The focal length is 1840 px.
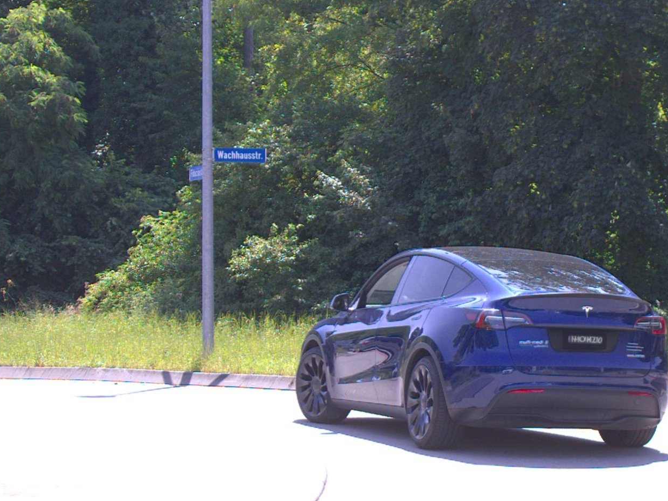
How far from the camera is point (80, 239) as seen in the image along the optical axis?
47.2 m

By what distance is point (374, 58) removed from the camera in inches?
1660

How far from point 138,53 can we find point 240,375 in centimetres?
3208

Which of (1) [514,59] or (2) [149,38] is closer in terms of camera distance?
(1) [514,59]

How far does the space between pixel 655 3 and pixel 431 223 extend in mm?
7330

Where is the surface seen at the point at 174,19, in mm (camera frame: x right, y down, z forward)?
(-4598, -6615, 53055)

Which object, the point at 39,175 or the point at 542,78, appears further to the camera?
the point at 39,175

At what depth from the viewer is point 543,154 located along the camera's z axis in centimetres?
3428

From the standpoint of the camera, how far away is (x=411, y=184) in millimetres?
37345

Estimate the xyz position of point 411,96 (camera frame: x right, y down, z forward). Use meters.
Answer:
(1.58, -3.12, 37.73)

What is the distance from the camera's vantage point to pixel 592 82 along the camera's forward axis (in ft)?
108

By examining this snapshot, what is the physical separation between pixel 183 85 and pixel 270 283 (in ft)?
57.6

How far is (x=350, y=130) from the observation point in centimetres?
3957

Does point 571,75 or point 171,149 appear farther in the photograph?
point 171,149

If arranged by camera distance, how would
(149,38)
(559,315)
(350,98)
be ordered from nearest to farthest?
1. (559,315)
2. (350,98)
3. (149,38)

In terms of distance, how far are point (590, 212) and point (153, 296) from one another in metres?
10.3

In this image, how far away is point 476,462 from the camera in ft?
44.2

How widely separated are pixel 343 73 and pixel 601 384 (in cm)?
3098

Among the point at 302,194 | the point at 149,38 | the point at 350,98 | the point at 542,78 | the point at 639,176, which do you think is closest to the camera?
the point at 639,176

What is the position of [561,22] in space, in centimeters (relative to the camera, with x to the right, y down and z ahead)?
(404, -401, 3266)

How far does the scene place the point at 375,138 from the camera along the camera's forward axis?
37833 mm

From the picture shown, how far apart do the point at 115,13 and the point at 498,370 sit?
4434 centimetres

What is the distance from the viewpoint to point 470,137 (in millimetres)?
35662
